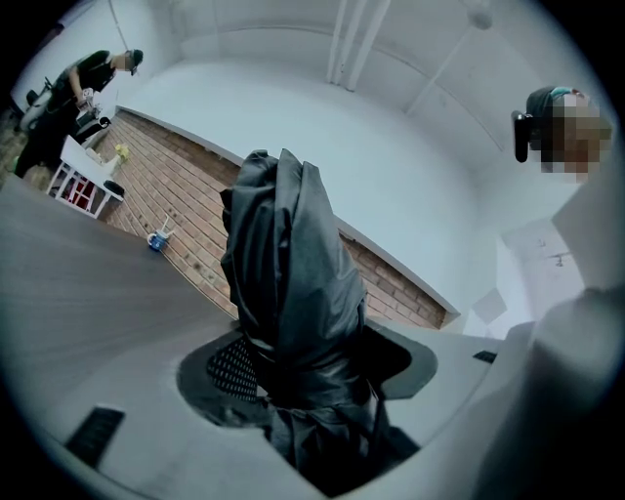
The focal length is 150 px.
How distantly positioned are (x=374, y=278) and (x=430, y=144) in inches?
58.47

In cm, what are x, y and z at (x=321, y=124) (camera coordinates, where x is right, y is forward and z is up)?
(6.4, 83.3, 83.5)

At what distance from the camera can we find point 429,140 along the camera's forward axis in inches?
42.10

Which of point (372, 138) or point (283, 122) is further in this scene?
point (372, 138)

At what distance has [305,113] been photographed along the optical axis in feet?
2.753

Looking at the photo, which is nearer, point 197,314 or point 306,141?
point 197,314

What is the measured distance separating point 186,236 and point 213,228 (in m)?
0.176

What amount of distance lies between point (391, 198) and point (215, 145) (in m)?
1.113

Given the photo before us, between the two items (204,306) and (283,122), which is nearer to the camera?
(204,306)

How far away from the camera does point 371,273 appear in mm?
802

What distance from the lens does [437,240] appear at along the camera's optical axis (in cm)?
77.3

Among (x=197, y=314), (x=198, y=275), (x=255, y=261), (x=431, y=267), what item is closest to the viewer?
(x=255, y=261)

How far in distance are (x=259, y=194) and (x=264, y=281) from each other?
0.053 metres

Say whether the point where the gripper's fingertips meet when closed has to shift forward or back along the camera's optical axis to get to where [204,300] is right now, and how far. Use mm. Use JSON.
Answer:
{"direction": "forward", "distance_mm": 471}

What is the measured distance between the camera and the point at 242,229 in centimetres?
8.4

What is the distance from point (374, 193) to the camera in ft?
2.494

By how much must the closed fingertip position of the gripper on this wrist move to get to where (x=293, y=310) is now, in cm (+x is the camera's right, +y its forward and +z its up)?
(-1.8, -3.3, 1.8)

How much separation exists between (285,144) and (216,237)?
65.9 centimetres

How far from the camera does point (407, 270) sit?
71.2cm

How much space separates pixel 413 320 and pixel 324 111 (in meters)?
1.605

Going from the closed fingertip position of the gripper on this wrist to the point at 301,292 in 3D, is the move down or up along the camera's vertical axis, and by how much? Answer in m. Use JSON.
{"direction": "up", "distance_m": 0.028}

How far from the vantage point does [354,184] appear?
2.463 feet

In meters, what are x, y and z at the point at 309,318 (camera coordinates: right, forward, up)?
(-0.002, 0.078, -0.041)

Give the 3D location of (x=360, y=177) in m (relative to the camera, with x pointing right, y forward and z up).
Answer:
(0.276, 0.771, 0.396)

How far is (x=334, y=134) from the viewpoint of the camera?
2.710ft

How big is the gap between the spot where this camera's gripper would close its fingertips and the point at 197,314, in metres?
0.598

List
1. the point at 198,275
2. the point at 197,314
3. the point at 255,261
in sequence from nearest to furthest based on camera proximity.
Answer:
the point at 255,261 < the point at 197,314 < the point at 198,275
